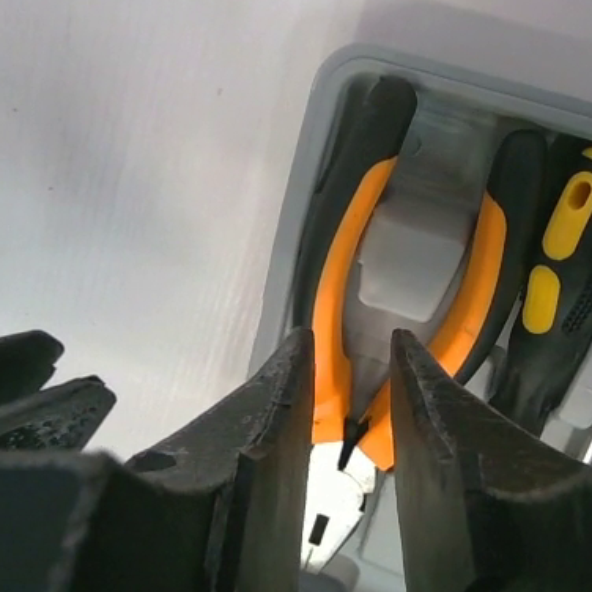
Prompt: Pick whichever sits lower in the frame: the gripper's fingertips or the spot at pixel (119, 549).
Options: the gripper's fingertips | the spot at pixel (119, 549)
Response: the spot at pixel (119, 549)

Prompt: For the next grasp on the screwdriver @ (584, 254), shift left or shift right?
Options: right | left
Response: right

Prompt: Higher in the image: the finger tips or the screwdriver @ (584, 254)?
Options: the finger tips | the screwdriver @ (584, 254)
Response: the screwdriver @ (584, 254)

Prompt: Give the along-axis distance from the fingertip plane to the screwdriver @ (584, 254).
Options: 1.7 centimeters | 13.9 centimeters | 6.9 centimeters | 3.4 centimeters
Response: 1.7 centimeters

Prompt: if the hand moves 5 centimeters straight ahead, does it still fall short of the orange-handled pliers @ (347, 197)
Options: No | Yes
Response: No

